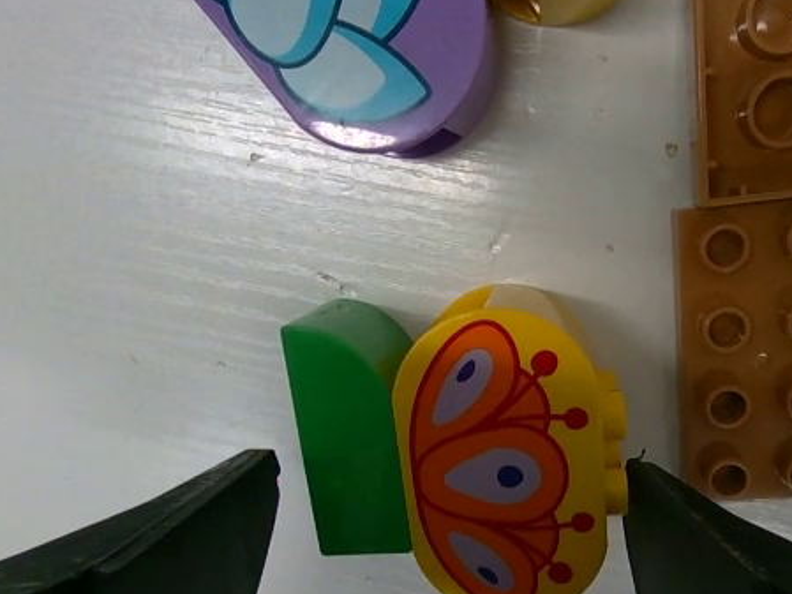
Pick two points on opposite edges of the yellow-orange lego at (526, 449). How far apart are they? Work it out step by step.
Physical size ~ 4.1 cm
Edge pixels: (403, 467), (623, 436)
Apparent size = sqrt((623 - 403)**2 + (467 - 436)**2) = 222 px
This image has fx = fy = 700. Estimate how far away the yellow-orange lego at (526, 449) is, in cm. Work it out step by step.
Distance = focal length * physical size / apparent size = 700 * 4.1 / 222 = 12.9 cm
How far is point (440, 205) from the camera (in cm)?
14.7
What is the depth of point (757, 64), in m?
0.126
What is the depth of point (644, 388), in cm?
15.3
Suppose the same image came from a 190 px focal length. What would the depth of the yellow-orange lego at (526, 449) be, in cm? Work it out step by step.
Distance = focal length * physical size / apparent size = 190 * 4.1 / 222 = 3.5 cm
